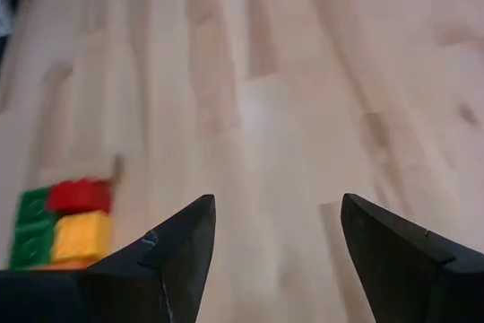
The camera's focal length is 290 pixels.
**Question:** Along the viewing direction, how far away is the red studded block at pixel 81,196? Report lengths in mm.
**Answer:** Approximately 221 mm.

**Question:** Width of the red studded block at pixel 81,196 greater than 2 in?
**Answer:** No.

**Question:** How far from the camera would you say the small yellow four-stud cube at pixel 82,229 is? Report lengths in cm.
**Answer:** Approximately 21.6 cm.

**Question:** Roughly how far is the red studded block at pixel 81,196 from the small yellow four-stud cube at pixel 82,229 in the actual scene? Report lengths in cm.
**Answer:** Approximately 2.4 cm.

